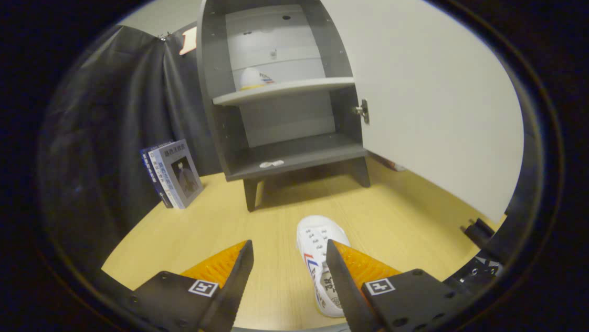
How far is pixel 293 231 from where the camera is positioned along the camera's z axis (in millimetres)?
337

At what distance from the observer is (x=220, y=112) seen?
0.367 meters

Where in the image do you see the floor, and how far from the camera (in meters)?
[279, 259], 0.263 meters

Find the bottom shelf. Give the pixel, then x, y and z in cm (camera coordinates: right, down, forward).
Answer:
(272, 164), at (-5.3, -0.5, 40.6)

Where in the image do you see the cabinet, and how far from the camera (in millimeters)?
(279, 89), 345 millimeters

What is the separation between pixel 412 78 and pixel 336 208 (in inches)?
13.72

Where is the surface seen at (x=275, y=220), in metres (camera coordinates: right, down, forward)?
(-0.044, 0.146, 0.386)

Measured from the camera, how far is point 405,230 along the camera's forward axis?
0.261 m

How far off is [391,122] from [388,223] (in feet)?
0.742

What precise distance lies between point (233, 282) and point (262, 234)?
28.6 centimetres

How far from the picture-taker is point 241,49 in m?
0.496

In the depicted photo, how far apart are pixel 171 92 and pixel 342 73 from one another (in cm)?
84.7

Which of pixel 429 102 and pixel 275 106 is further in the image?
pixel 275 106

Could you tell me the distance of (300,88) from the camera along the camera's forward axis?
0.391 meters

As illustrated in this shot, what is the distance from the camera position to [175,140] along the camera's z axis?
2.583ft

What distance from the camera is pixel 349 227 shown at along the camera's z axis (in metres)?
0.316

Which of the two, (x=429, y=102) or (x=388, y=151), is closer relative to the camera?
(x=429, y=102)

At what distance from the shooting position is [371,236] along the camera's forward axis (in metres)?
0.273

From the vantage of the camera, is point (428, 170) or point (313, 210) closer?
point (428, 170)

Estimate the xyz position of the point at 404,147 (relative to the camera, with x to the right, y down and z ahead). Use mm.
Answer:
(191, -39, 255)
